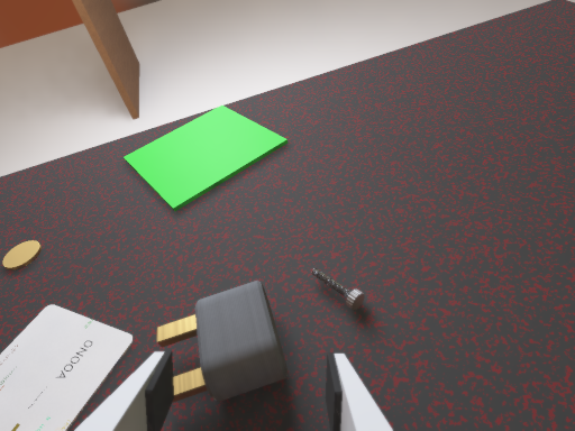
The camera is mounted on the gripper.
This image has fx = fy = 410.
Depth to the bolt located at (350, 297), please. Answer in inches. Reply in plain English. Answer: 5.9 inches from the camera.
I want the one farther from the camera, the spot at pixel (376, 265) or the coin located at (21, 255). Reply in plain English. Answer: The coin located at (21, 255) is farther.
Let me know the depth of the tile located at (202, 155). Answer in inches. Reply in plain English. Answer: Looks like 9.9 inches.
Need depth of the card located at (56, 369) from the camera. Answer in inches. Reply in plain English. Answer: That's 6.3 inches.
